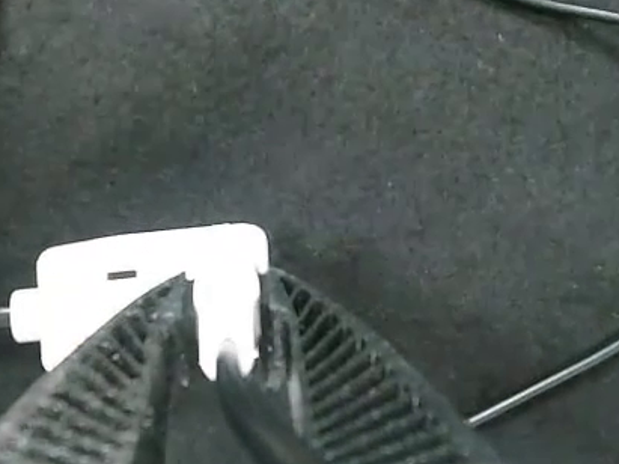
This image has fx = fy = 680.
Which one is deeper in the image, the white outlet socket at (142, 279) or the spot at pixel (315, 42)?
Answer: The spot at pixel (315, 42)
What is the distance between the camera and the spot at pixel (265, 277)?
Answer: Roughly 134 mm
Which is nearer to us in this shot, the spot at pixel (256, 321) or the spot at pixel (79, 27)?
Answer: The spot at pixel (256, 321)
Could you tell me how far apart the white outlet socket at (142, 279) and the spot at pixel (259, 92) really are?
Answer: Roughly 60 mm
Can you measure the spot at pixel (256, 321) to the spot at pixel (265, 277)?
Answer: Roughly 11 mm
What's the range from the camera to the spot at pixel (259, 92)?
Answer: Roughly 170 mm
